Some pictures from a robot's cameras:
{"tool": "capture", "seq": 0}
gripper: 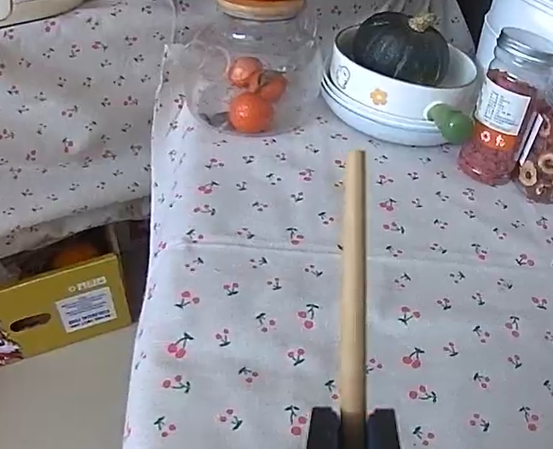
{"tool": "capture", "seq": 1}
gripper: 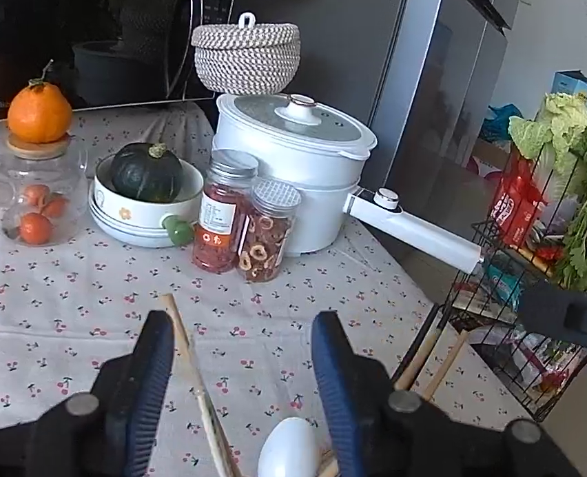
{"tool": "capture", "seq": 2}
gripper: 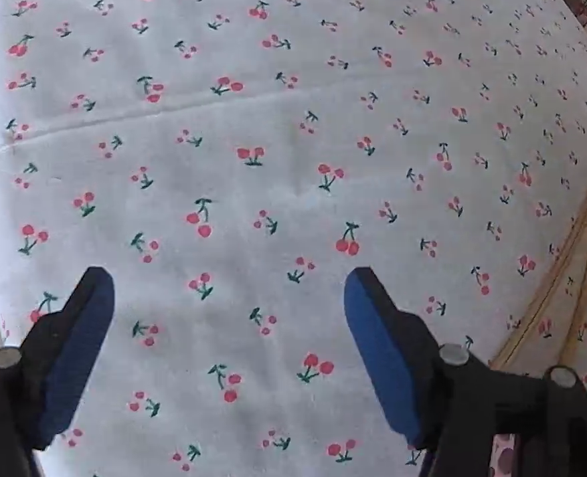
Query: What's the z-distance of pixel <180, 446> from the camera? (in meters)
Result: 0.161
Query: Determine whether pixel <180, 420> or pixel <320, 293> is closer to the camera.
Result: pixel <180, 420>
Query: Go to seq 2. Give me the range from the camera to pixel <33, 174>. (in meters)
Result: 0.168
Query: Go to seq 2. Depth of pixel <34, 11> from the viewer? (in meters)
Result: 0.187
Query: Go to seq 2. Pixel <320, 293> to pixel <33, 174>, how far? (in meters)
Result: 0.151
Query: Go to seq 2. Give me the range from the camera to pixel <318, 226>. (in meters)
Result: 0.204
